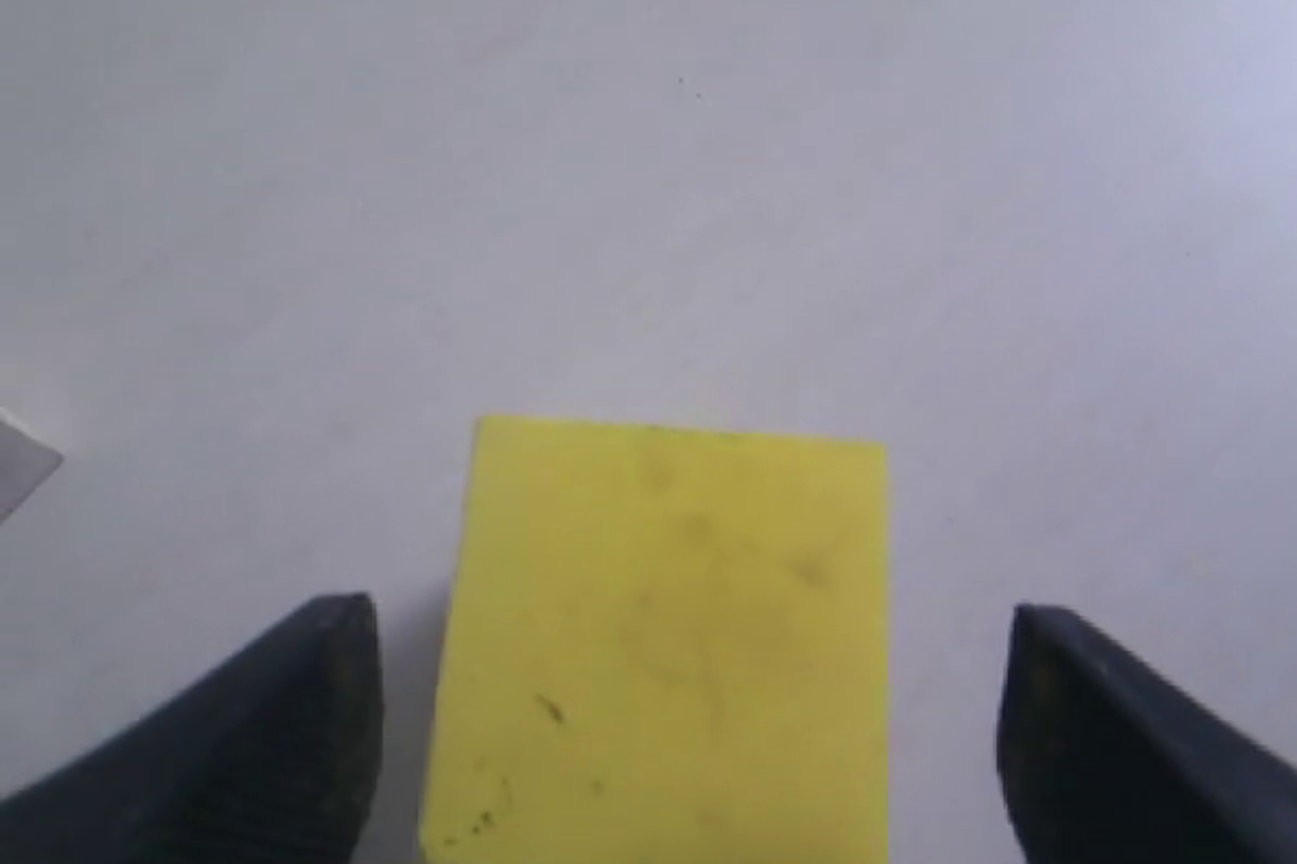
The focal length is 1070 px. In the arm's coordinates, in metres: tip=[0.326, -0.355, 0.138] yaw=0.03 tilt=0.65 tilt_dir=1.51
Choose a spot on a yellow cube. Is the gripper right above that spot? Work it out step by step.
Yellow cube: pixel (664, 701)
Going straight down, the gripper lands at: (694, 684)
Offset right in the image ~ -0.004 m
Offset up in the image ~ -0.003 m
Image right, in the arm's axes = (cos(yaw), sin(yaw)) = (cos(0.03), sin(0.03)) = (1.000, 0.030)
Image up, in the arm's axes = (-sin(yaw), cos(yaw)) = (-0.030, 1.000)
Move = offset right * image right + offset up * image up = -0.004 * (1.000, 0.030) + (-0.003) * (-0.030, 1.000) = (-0.004, -0.003) m
Target = tip + move = (0.326, -0.355) + (-0.004, -0.003) = (0.322, -0.358) m
Length of the move = sqrt((-0.004)**2 + (-0.003)**2) = 0.005 m
Lined up (within 0.02 m)? 0.005 < 0.02, so yes
